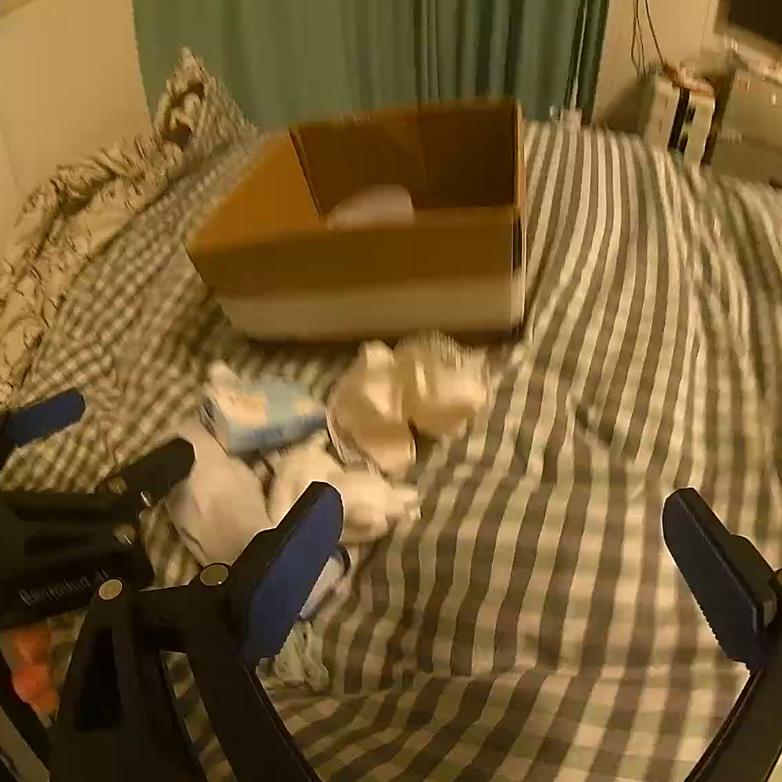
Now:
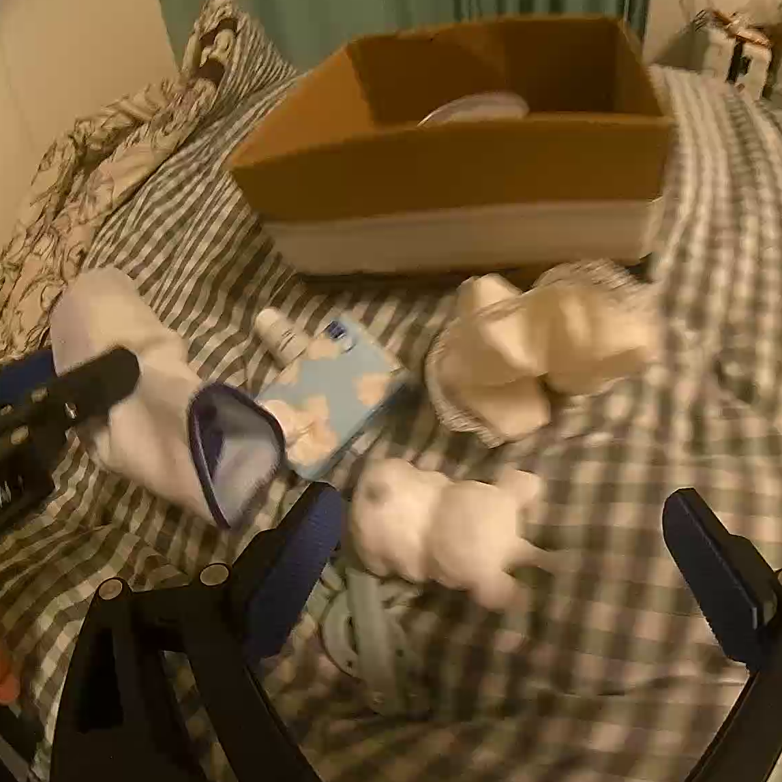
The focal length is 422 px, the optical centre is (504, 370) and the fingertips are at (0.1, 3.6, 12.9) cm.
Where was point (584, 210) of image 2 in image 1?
[456, 289]
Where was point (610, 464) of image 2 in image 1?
[464, 490]
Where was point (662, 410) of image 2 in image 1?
[516, 449]
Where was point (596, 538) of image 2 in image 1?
[449, 548]
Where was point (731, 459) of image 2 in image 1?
[572, 487]
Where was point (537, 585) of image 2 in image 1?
[407, 585]
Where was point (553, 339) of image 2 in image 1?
[407, 396]
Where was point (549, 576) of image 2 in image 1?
[416, 577]
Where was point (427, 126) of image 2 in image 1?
[328, 228]
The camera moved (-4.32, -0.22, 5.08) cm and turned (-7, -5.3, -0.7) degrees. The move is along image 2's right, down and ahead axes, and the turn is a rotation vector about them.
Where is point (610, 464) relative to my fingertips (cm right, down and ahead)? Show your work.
Same point in image 1: (464, 490)
Lens distortion: small
Corrected for the turn = (464, 490) rotated by (7, 5.3, 0.7) degrees = (503, 435)
Parallax in x = 503 - 610 = -107 px
Pixels from centre = 503 - 504 = -1 px
Depth = (focal length · move right - pixels from centre · move ahead) / parallax = (422 · (-4.32) - (-1) · 5.08) / (-107) = (-1823.04 - (-5.08)) / (-107) = -1817.96 / (-107) = 17.0 cm
Right of the camera ≈ 4.4 cm
Down from the camera ≈ 3.9 cm
From the fingertips = (right, down, depth) - fingertips = (4.4, 3.9, 17.0) - (0.1, 3.6, 12.9) = (4.3, 0.3, 4.1) cm
Would the fingertips close on that exact spot? no
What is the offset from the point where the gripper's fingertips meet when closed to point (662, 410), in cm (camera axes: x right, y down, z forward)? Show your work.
Same point in image 1: (516, 449)
Lens distortion: small
Corrected for the turn = (516, 449) rotated by (7, 5.3, 0.7) degrees = (554, 397)
Parallax in x = 554 - 662 = -108 px
Pixels from centre = 554 - 504 = 50 px
Depth = (focal length · move right - pixels from centre · move ahead) / parallax = (422 · (-4.32) - 50 · 5.08) / (-108) = (-1823.04 - 254) / (-108) = -2077.04 / (-108) = 19.2 cm
Right of the camera ≈ 7.6 cm
Down from the camera ≈ 1.9 cm
From the fingertips = (right, down, depth) - fingertips = (7.6, 1.9, 19.2) - (0.1, 3.6, 12.9) = (7.5, -1.7, 6.3) cm
Would the fingertips close on that exact spot? no
